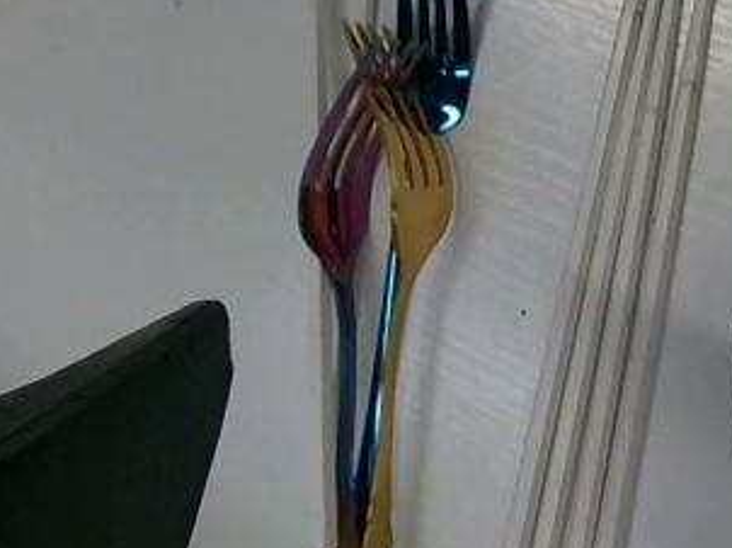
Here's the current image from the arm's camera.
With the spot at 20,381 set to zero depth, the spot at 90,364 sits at -0.25m.
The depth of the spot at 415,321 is 0.28m.
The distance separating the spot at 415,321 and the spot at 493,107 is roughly 0.07m.
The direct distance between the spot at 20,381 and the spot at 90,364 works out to 0.27m.
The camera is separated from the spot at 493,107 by 0.26m.
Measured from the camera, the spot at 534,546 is 0.28m away.
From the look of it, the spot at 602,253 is 0.25m from the camera.
